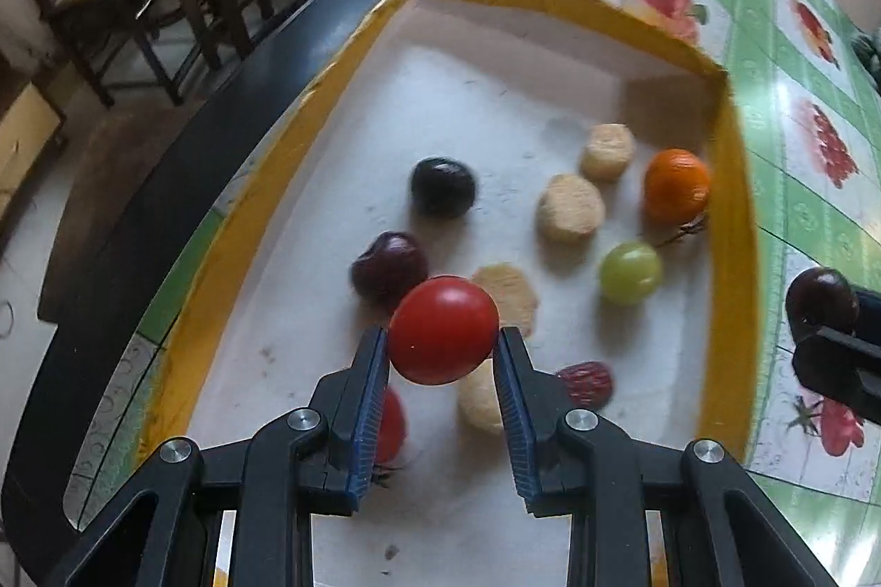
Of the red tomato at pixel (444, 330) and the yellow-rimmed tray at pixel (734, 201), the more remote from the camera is the yellow-rimmed tray.
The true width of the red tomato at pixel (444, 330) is 32 millimetres.
